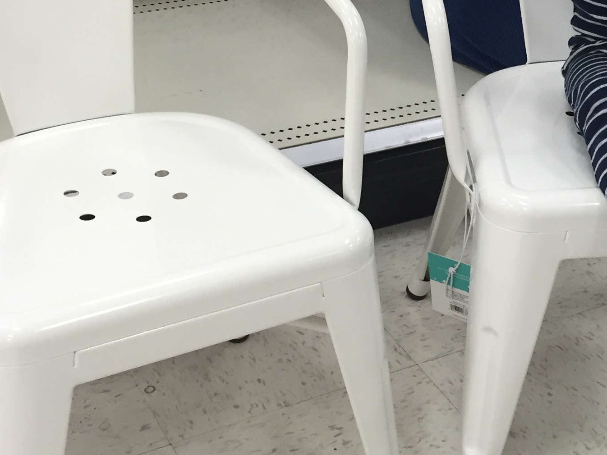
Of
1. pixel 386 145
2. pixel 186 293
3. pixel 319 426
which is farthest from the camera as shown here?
pixel 386 145

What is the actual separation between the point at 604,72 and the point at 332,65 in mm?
794

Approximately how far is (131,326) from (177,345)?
5 cm

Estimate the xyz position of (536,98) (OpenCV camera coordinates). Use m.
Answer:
(0.28, -0.16, 1.37)

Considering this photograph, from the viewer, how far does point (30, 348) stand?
1.02 metres

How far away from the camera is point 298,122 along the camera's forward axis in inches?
71.6

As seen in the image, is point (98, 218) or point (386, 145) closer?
point (98, 218)

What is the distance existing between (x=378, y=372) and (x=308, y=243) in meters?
0.18

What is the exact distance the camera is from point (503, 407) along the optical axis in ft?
4.25

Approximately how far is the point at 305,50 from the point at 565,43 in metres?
0.63

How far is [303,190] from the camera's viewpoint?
3.95 ft

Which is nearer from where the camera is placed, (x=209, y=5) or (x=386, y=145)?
(x=386, y=145)

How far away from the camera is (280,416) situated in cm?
154

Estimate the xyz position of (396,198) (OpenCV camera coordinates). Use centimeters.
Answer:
(15, -5, 188)

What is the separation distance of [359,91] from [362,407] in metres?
0.33

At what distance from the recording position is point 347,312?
1141mm

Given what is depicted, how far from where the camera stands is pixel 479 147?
1279 millimetres

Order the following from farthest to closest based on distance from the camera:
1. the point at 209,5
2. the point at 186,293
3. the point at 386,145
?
the point at 209,5
the point at 386,145
the point at 186,293

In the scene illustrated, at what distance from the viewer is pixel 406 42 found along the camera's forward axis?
6.80 feet

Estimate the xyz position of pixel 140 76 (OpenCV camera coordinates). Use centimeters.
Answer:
(-27, -26, 197)

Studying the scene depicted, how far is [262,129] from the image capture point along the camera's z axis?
1.79m

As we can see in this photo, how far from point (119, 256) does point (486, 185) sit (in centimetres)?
39
